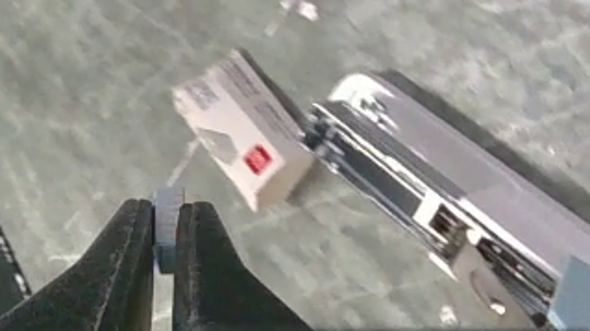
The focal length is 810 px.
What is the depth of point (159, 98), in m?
0.352
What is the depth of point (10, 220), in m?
0.470
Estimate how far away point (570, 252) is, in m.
0.203
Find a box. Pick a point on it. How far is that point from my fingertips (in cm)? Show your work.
Where the fingertips would meet: pixel (170, 217), depth: about 14.9 cm
Box: pixel (237, 119), depth: about 28.9 cm
Ahead = object depth - fingertip depth = 28.9 - 14.9 = 14.0 cm
Right of the fingertips: about 1.9 cm
Down from the fingertips: about -1.8 cm
Straight-line distance = sqrt(ahead^2 + right^2 + down^2) = sqrt(14.0^2 + 1.9^2 + (-1.8)^2) = 14.2 cm
